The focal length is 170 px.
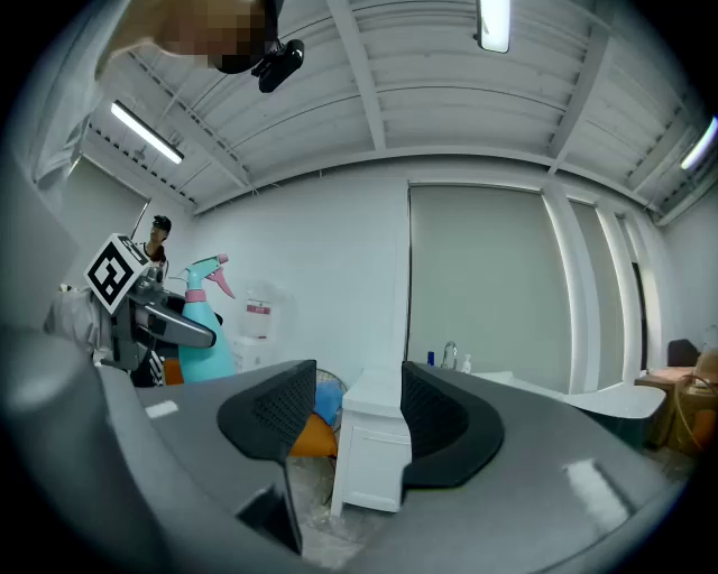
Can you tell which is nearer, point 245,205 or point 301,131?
point 301,131

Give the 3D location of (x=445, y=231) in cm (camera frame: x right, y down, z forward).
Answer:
(75.3, -45.4, 136.5)

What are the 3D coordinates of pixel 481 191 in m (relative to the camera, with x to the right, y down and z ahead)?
(1.245, -0.943, 1.392)

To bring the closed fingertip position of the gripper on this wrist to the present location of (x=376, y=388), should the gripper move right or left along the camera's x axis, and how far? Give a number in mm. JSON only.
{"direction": "right", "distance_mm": 83}

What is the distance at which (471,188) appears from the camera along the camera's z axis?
142.5 centimetres

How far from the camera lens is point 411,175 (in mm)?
1471

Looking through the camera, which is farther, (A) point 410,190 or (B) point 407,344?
(A) point 410,190

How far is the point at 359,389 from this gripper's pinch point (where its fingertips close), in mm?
727

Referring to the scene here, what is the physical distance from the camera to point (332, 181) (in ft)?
5.440

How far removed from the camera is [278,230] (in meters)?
1.642

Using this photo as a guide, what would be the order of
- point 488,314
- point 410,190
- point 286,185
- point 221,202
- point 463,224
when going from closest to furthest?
point 488,314, point 463,224, point 410,190, point 286,185, point 221,202

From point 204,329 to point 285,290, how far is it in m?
1.314

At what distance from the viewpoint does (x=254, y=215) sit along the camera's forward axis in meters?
1.858

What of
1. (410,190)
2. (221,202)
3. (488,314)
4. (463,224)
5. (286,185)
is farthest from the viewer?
(221,202)

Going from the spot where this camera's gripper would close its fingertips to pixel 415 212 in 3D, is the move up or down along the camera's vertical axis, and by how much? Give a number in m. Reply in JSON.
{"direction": "up", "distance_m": 0.718}

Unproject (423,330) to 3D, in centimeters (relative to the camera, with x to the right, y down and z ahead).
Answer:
(46.6, 34.9, 118.2)

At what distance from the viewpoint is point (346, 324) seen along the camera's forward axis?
1187mm

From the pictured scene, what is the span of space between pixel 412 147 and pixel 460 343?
68.05 inches

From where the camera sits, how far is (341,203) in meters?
1.524

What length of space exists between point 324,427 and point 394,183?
6.173 ft

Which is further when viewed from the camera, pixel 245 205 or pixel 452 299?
pixel 245 205

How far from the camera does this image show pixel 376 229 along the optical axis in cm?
134.5

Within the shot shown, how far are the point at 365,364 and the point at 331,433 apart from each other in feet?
1.588

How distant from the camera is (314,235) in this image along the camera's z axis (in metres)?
1.486

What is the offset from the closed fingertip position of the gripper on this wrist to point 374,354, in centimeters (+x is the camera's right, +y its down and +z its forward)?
(10.0, 42.9, 97.4)

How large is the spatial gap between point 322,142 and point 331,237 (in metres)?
1.102

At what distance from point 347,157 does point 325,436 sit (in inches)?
85.44
